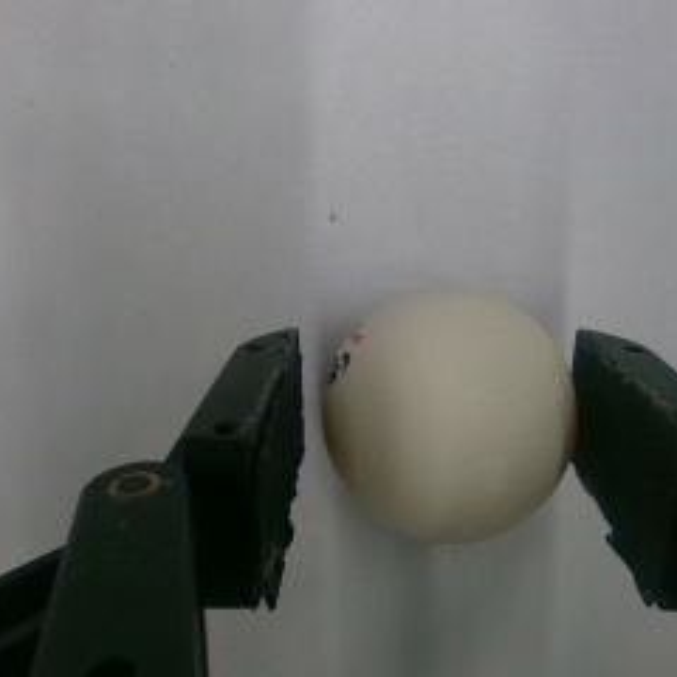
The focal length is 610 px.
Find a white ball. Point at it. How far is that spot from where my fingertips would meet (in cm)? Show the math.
Where the fingertips would meet: at (435, 379), depth ~ 11.4 cm
White ball: at (449, 416), depth ~ 7.7 cm
Forward = object depth - fingertip depth = 7.7 - 11.4 = -3.7 cm
Right of the fingertips ~ -0.1 cm
Down from the fingertips ~ 0.2 cm
Total distance = sqrt(forward**2 + right**2 + down**2) = sqrt((-3.7)**2 + (-0.1)**2 + 0.2**2) = 3.7 cm
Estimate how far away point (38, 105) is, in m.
0.115
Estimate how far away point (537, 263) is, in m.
0.118
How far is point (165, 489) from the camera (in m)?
0.063
